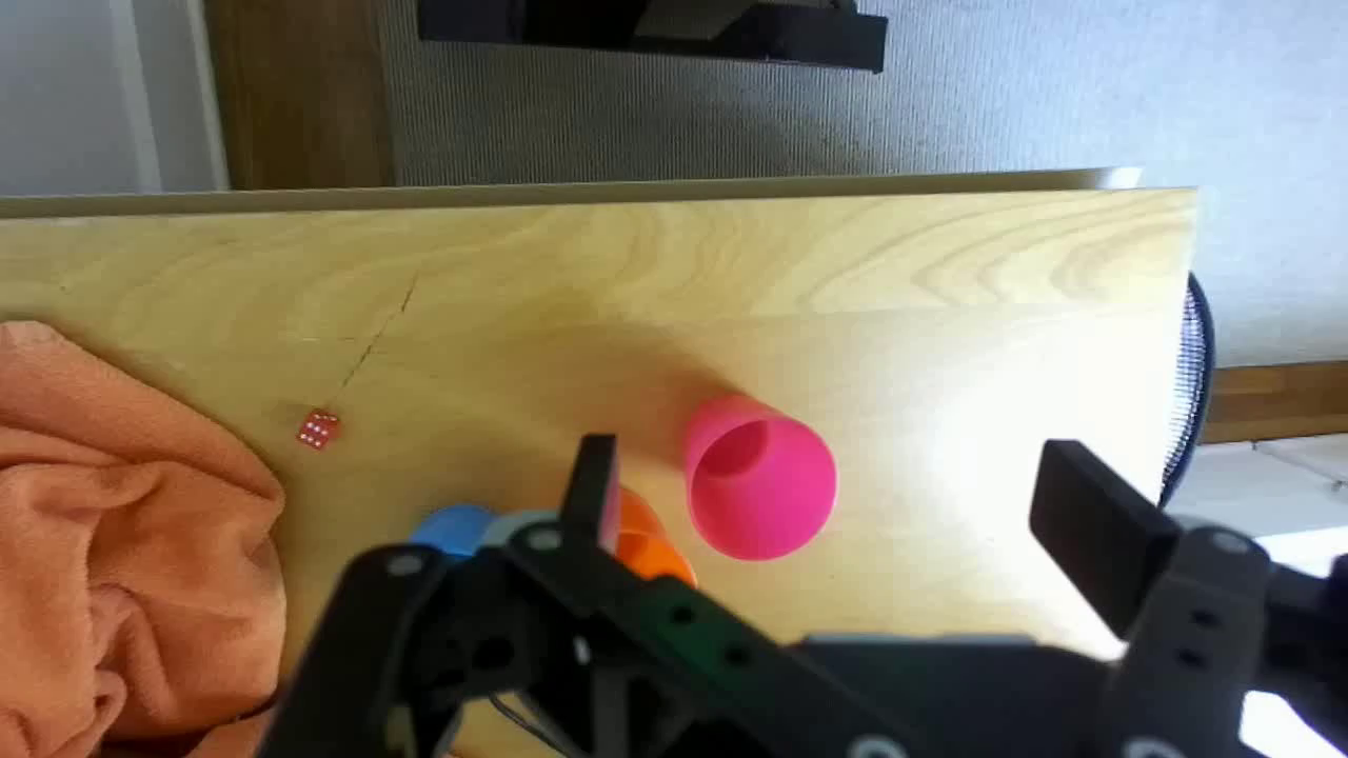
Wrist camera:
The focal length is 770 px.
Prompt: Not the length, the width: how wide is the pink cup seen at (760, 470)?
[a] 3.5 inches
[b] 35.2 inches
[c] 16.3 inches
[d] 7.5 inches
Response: [a]

